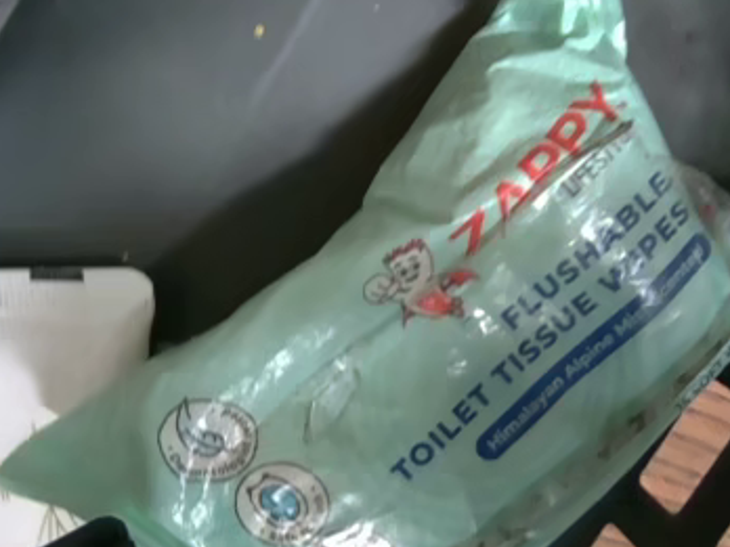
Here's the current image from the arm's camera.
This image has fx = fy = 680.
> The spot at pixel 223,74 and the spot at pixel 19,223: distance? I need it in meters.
0.044 m
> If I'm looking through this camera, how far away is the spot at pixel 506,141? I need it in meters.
0.108 m
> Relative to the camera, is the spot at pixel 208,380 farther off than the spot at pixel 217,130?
No
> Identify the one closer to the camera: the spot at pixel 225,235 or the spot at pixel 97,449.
The spot at pixel 97,449
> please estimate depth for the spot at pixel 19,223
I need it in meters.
0.127 m
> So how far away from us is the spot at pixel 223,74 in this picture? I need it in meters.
0.123 m
